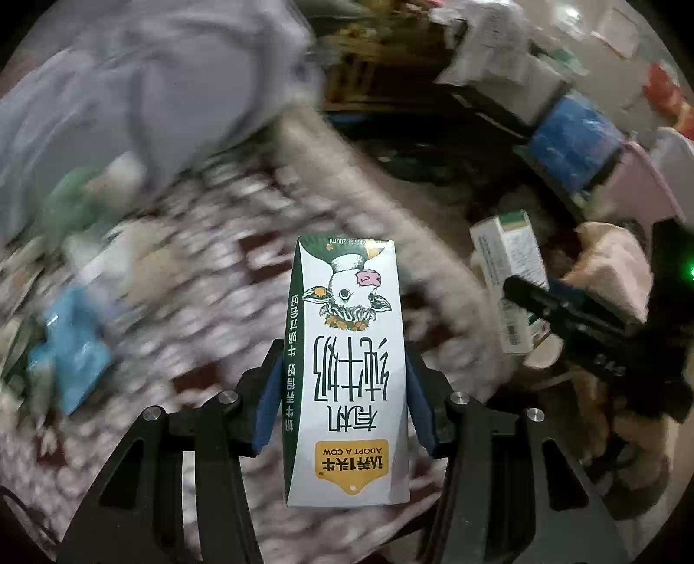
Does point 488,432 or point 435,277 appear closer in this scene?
point 488,432

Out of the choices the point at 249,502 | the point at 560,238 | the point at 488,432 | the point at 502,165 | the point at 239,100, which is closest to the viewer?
the point at 488,432

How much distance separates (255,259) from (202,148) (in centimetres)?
13.6

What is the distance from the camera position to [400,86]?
100.8 centimetres

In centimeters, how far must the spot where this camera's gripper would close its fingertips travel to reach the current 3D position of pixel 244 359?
9.2

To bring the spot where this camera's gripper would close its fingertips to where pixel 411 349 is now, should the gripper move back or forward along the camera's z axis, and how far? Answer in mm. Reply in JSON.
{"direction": "back", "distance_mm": 22}

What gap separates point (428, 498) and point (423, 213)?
1.058 meters

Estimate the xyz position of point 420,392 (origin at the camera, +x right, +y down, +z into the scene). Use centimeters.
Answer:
(2.7, 3.8, 8.5)

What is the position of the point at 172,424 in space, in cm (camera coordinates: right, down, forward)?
(-5.5, 4.6, 6.5)

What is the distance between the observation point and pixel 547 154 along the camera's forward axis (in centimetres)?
71.4

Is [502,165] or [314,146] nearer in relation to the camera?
[314,146]

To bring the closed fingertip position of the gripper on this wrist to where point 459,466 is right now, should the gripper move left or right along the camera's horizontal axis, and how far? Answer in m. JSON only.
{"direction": "right", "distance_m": 0.029}

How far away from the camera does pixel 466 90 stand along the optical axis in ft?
2.752

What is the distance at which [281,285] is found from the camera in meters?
0.224

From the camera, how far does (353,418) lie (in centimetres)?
9.0

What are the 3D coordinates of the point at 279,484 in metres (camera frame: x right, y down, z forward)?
(-0.043, 0.136, 0.140)

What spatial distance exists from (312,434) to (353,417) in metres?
0.016

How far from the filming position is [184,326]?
189 mm

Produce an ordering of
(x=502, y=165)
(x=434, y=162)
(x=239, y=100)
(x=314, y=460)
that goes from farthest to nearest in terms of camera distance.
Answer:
1. (x=434, y=162)
2. (x=502, y=165)
3. (x=239, y=100)
4. (x=314, y=460)

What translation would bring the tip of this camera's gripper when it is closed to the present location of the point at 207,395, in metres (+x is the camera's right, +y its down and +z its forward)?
(-0.099, 0.047, 0.034)

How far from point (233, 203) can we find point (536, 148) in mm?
1087

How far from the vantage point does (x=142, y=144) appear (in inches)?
7.36

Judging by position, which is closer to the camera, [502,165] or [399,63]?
[399,63]

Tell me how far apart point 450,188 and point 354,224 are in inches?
48.04

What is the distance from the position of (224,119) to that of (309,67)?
0.728ft

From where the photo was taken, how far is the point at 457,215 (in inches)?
44.53

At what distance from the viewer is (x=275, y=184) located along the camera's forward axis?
270 mm
